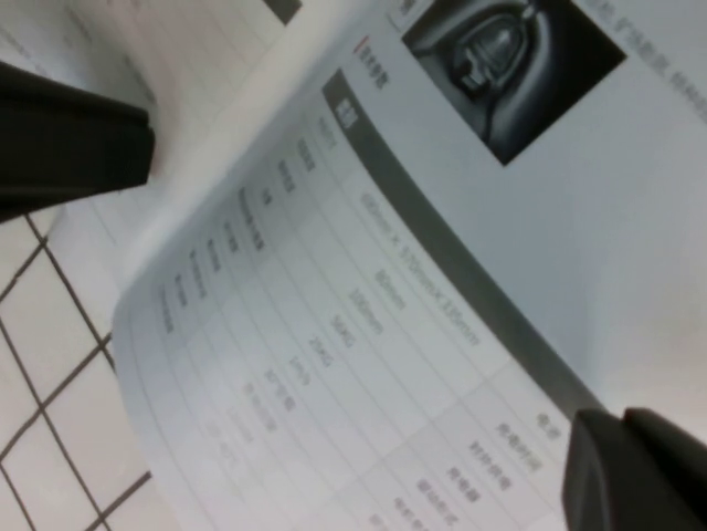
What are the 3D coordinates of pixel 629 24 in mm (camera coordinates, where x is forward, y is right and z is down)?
(158, 65, -60)

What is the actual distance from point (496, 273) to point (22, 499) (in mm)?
242

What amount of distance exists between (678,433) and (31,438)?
27.0 centimetres

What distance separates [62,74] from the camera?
9.68 inches

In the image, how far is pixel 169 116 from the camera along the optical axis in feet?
0.73

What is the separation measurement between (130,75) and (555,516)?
7.48 inches

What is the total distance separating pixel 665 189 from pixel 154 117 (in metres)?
0.16

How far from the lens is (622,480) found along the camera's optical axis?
9.2 centimetres

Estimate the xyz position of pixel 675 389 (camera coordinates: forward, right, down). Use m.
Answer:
(0.158, 0.075, 0.026)

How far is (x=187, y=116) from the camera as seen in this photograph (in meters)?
0.22

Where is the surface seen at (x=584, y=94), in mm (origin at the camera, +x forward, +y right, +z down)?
(163, 56, -45)

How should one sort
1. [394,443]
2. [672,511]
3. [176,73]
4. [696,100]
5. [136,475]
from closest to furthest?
[672,511], [696,100], [394,443], [176,73], [136,475]

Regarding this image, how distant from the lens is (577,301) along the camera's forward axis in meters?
0.17

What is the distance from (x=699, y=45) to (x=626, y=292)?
0.189 feet

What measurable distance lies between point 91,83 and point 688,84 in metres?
0.19

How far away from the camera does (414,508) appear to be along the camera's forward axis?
18.3 cm

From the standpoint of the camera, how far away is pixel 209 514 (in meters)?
0.20

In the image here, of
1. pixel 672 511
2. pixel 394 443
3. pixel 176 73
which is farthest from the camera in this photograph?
pixel 176 73

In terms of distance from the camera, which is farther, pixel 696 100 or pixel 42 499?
pixel 42 499

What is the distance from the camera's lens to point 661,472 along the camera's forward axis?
0.309 feet

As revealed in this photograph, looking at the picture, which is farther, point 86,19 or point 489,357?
point 86,19

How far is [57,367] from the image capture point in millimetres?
279

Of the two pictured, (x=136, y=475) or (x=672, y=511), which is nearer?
(x=672, y=511)
